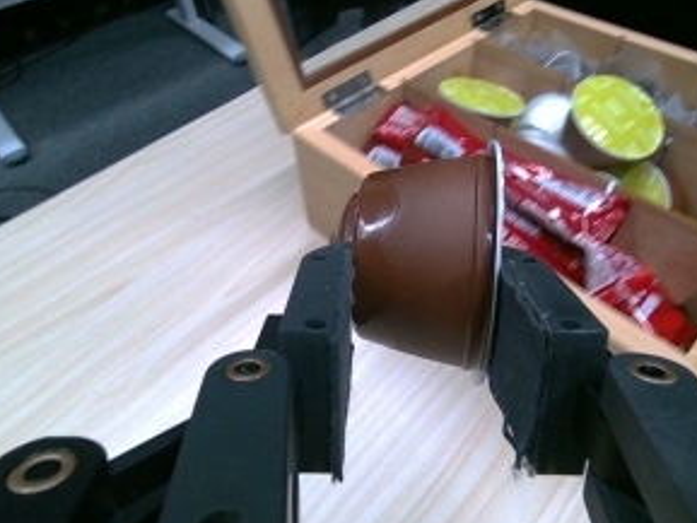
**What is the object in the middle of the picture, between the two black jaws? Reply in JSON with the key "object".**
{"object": "brown coffee capsule"}

**Tell me how far into the scene the point at (x=553, y=415) sits, measured from the camera. Give it in cm. Digits only.**
7.7

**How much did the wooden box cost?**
The photo can't tell me what the box cost.

**what depth is the point at (x=459, y=437) at
Give it in cm. Digits only.**
24.7

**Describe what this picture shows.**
A black gripper holds a brown capsule above a pale wooden table, beside an open wooden box containing red packets and capsules with yellow-green lids.

**Need to know how much deeper the point at (x=71, y=155) is than the point at (x=613, y=374). Give it in cm. Digits only.**
147.9

**Would you say the point at (x=148, y=278) is behind the point located at (x=430, y=261), depth-wise, from the camera's view? Answer yes or no.**
yes

